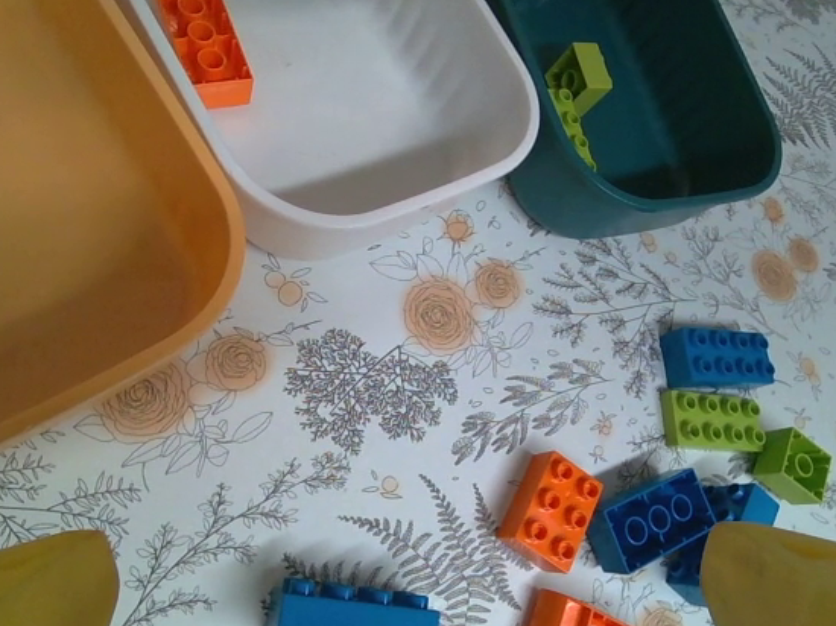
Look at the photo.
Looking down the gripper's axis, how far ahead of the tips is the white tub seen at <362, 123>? 27.7 centimetres in the pointing direction.
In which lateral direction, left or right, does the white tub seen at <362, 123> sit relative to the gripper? I'd say left.
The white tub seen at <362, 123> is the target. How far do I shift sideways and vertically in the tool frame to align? It's 2.2 centimetres to the left and 3.5 centimetres up in the gripper's frame.
